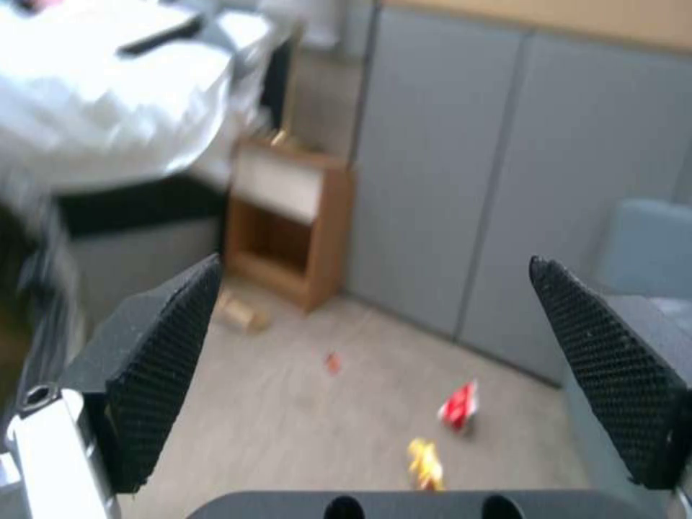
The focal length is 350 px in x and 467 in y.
The spot at pixel x=573, y=216 — depth?
102.1cm
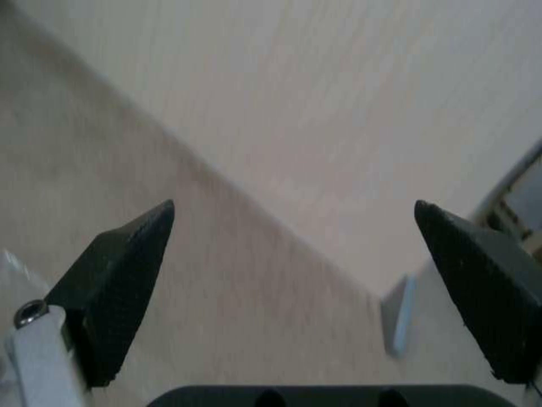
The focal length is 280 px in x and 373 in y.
The spot at pixel x=429, y=112 — depth?
52.5cm
